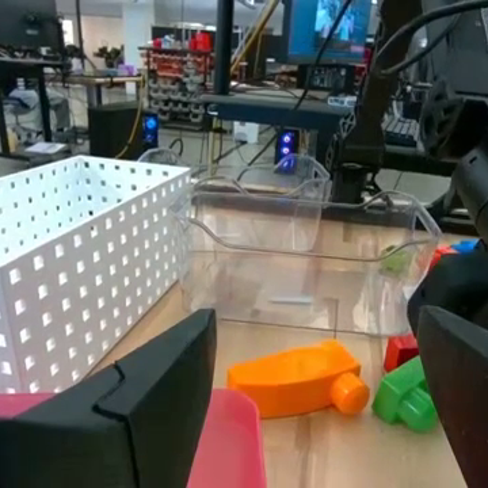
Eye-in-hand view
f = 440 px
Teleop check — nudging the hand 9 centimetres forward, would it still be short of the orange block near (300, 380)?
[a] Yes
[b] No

[a]

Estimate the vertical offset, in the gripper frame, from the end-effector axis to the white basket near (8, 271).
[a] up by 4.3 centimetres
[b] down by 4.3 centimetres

[b]

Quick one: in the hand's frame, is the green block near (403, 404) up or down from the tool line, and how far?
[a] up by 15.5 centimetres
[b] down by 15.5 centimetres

[b]

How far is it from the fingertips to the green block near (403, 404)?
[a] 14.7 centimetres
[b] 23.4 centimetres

[b]

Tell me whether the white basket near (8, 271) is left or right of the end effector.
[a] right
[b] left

[b]

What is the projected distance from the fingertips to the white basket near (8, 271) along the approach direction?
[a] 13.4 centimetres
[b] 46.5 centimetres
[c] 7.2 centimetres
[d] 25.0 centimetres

[a]

